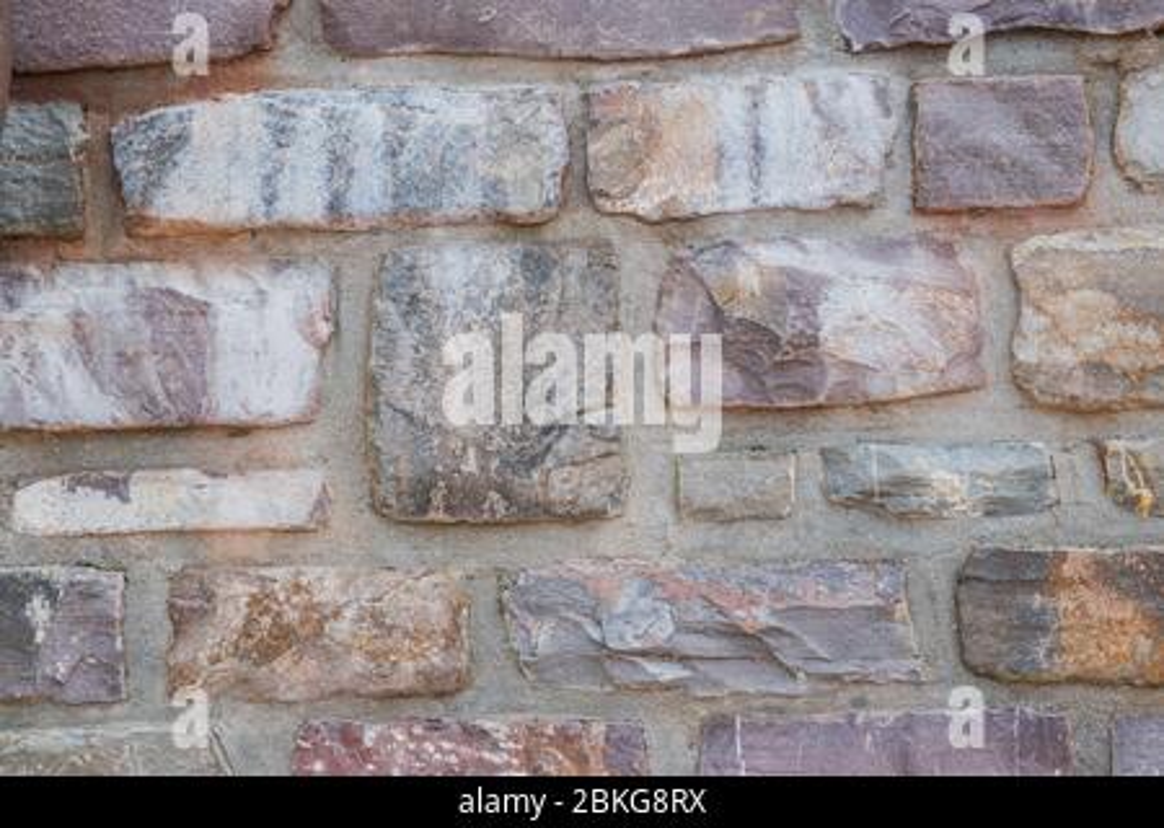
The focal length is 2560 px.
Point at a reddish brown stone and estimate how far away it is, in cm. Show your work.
Pixel: (469, 749)
Opposite edges: (296, 749), (645, 749)
Span in pixels = 645 - 296 = 349 px
Actual span ≈ 27.9 cm
Distance from the camera = focal length · actual span / span in pixels = 2560 · 27.9 / 349 = 204.7 cm
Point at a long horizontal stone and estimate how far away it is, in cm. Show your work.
Pixel: (342, 159)
Opposite edges: (120, 169), (565, 148)
Span in pixels = √((565 - 120)² + (169 - 148)²) = 445 px
Actual span ≈ 35.6 cm
Distance from the camera = focal length · actual span / span in pixels = 2560 · 35.6 / 445 = 204.8 cm
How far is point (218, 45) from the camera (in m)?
2.057
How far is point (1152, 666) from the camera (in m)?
2.041
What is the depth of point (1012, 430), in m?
2.055
